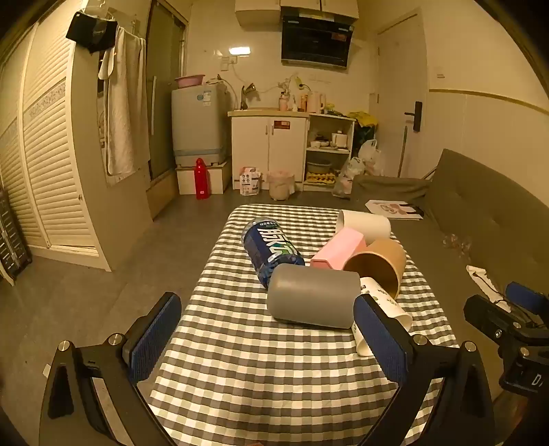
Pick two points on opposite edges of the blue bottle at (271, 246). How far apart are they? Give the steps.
True size ≈ 6.0 cm
Edges: (250, 260), (286, 237)
Size in pixels = √((286 − 250)² + (260 − 237)²) = 43 px
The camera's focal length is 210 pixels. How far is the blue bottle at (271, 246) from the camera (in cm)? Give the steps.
Distance from the camera = focal length × true size / size in pixels = 210 × 6.0 / 43 = 29.3 cm
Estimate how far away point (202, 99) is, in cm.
152.9
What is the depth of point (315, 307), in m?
0.217
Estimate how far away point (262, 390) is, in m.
0.172
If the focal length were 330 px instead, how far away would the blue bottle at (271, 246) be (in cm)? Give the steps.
Distance from the camera = focal length × true size / size in pixels = 330 × 6.0 / 43 = 46.0 cm
